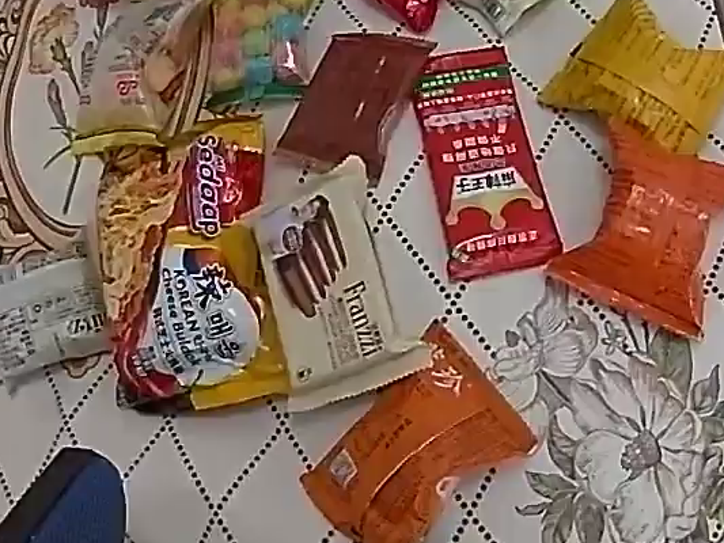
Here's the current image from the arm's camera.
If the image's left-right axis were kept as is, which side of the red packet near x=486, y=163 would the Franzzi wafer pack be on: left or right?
Left
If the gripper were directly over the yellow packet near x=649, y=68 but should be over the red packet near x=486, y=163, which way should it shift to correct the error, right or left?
Left
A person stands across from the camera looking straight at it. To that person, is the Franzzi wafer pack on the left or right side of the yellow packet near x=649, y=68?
Right
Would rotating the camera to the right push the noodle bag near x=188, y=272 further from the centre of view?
Yes
